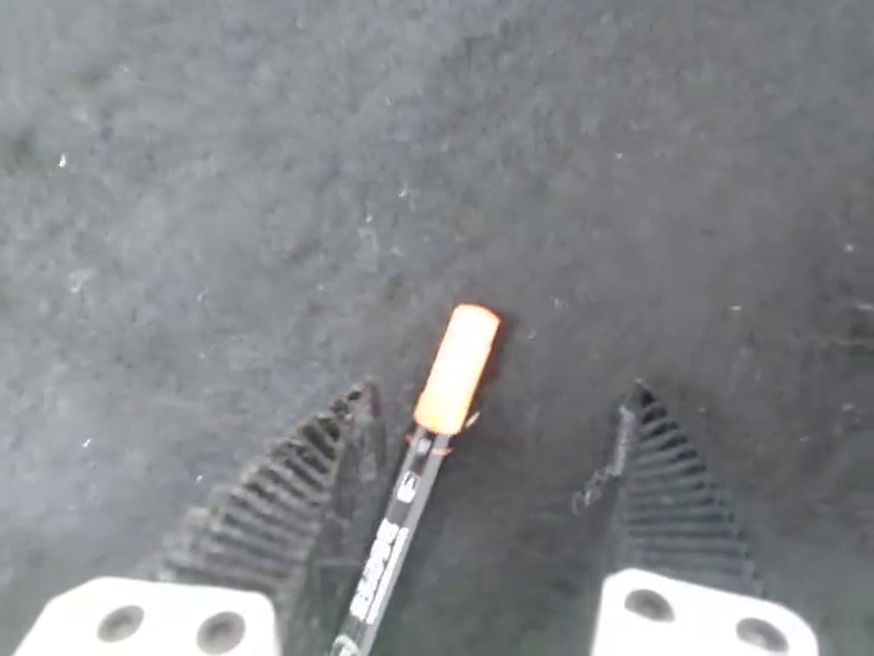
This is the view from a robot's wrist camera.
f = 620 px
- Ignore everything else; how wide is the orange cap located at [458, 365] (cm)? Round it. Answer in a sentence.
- The width across the orange cap located at [458, 365] works out to 1 centimeter.
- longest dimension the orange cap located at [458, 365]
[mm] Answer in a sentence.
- Judging from the image, the orange cap located at [458, 365] is about 29 millimeters long.
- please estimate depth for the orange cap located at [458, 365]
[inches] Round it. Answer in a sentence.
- From where the picture was taken, the orange cap located at [458, 365] is about 5 inches away.
